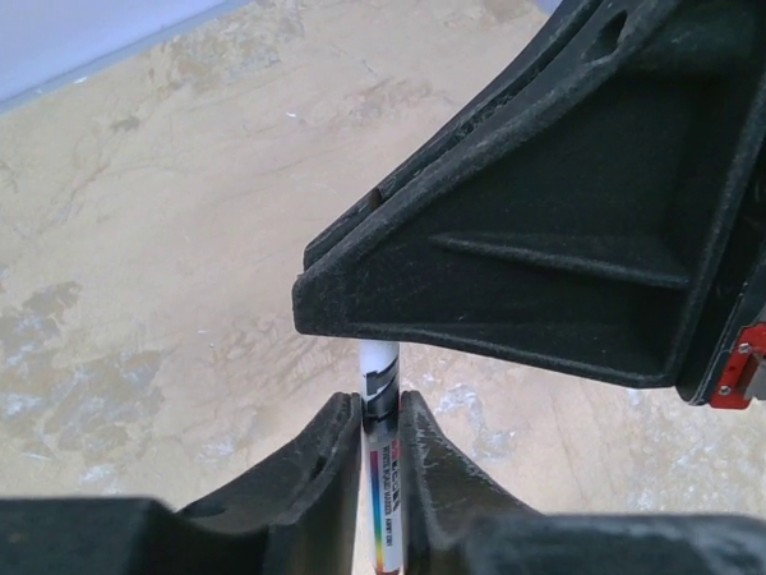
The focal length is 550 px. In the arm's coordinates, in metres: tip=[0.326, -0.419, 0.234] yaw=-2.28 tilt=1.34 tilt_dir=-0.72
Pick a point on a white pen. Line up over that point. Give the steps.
White pen: at (383, 491)
Spot straight below the gripper: (381, 401)
Offset right in the image ≈ 0.001 m
Offset up in the image ≈ -0.020 m
Image right, in the arm's axes = (cos(yaw), sin(yaw)) = (cos(-2.28), sin(-2.28)) = (-0.651, -0.759)
Image up, in the arm's axes = (-sin(yaw), cos(yaw)) = (0.759, -0.651)
Move = offset right · image right + offset up · image up = 0.001 · (-0.651, -0.759) + (-0.020) · (0.759, -0.651) = (-0.016, 0.012) m
New position = tip + move = (0.326, -0.419) + (-0.016, 0.012) = (0.310, -0.407) m
Distance to move = √((-0.016)² + 0.012²) = 0.02000 m
Lined up before the move (within 0.02 m)? 0.02000 ≥ 0.02, so no
